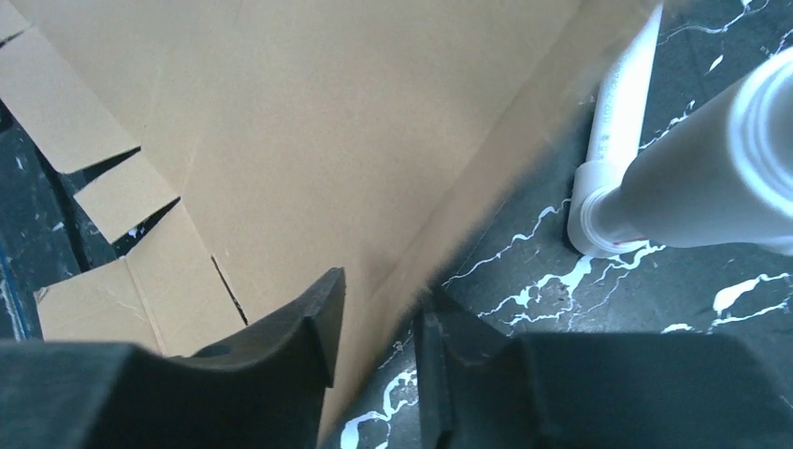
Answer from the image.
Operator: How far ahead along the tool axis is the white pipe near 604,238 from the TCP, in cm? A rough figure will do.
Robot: 3 centimetres
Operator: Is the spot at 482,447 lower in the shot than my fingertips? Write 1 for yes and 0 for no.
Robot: 1
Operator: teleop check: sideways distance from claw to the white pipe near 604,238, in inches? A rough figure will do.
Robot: 4 inches right
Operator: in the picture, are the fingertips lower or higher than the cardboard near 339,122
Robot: lower
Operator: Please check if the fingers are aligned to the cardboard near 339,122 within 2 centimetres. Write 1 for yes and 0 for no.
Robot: 0
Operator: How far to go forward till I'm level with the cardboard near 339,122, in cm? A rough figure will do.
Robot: 15 centimetres
